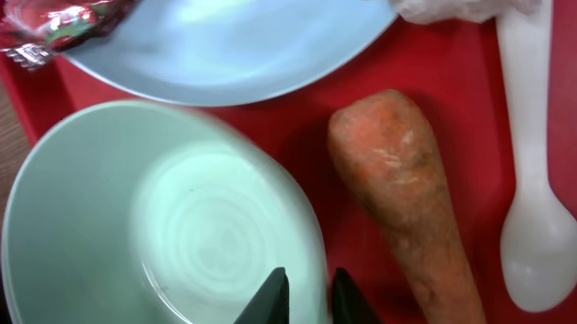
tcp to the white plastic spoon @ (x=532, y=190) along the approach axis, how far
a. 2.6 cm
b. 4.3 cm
b
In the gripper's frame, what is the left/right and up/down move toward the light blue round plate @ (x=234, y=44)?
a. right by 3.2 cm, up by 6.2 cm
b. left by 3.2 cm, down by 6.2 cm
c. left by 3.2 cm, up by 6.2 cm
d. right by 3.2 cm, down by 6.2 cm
c
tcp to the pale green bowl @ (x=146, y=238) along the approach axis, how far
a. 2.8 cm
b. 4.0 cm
b
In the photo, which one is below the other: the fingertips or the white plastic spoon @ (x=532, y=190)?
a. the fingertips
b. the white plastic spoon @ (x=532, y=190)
a
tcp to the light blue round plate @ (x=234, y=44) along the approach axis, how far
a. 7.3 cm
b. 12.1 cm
a
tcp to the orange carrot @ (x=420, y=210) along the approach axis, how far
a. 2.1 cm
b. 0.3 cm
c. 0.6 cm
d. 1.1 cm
a
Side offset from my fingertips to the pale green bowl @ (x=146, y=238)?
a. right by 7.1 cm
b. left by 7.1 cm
b
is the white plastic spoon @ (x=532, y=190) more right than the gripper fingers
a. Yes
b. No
a
